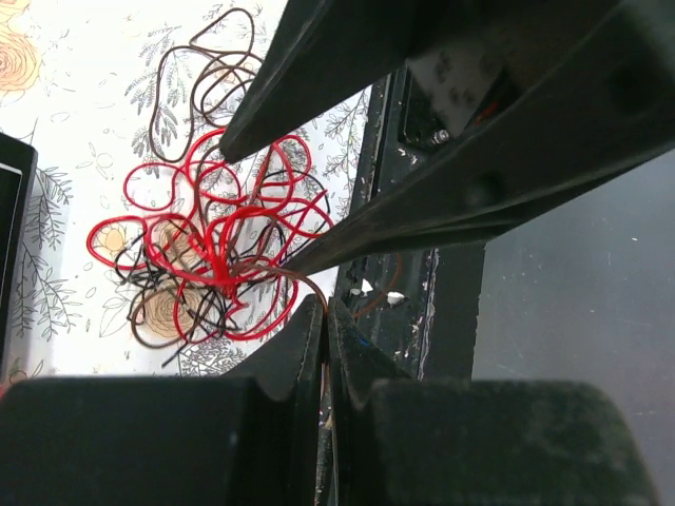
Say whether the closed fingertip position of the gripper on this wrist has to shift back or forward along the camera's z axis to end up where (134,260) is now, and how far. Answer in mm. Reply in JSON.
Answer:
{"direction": "forward", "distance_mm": 103}

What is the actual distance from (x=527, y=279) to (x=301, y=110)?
1.080 ft

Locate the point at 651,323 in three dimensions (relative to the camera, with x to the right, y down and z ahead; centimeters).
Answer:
(37.7, 7.8, 47.9)

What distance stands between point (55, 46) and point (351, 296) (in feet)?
0.821

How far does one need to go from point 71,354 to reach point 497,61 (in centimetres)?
25.3

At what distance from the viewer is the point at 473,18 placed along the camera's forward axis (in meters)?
0.107

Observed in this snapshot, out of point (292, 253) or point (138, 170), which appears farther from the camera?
point (292, 253)

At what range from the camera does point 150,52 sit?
26.6cm

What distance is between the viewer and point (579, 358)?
1.375 feet

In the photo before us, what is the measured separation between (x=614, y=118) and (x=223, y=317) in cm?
24.4

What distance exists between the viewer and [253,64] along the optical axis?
0.295 metres

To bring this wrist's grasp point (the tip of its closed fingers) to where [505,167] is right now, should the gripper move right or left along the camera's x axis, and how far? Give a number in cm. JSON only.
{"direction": "right", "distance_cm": 3.8}

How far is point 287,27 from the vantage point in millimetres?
117

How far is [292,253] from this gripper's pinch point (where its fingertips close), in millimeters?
149

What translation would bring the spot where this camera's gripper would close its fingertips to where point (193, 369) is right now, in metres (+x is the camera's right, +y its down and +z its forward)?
(-0.085, 0.053, 0.112)

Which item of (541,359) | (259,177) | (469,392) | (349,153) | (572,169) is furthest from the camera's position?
(541,359)

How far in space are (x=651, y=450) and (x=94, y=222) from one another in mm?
593

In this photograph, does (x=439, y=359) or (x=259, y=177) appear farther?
(x=439, y=359)

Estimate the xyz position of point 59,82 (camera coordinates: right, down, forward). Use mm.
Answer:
(-160, -103, 243)

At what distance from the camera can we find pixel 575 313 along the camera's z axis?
0.422 meters

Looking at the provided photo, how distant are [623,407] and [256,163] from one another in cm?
46.2

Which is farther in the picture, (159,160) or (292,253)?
(292,253)

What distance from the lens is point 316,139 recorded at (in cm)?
31.2

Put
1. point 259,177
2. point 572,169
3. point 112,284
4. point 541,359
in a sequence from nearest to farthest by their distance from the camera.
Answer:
point 572,169, point 112,284, point 259,177, point 541,359

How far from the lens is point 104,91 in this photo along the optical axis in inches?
9.94

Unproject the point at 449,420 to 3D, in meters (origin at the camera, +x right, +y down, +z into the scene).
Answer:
(0.009, 0.013, 0.032)

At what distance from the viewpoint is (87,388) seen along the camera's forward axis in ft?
0.110
